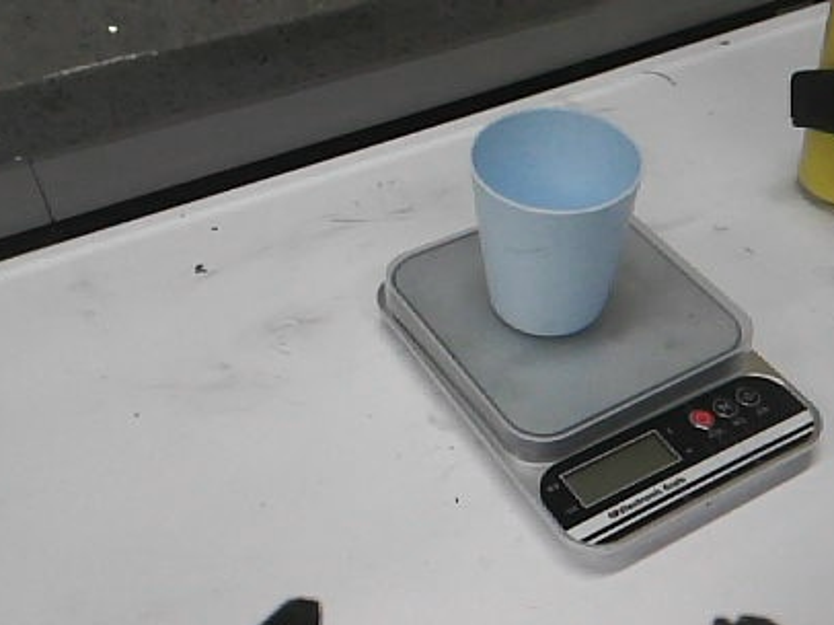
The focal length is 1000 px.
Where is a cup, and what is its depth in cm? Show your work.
Location: (557, 173)
Edges: (556, 109), (556, 334)
Apparent size = 334 - 109 = 225 px
Actual size ≈ 10.0 cm
Distance from the camera = focal length * actual size / apparent size = 1000 * 10.0 / 225 = 44.4 cm
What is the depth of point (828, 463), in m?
0.484
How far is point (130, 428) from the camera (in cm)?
48.2
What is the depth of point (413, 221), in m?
0.595
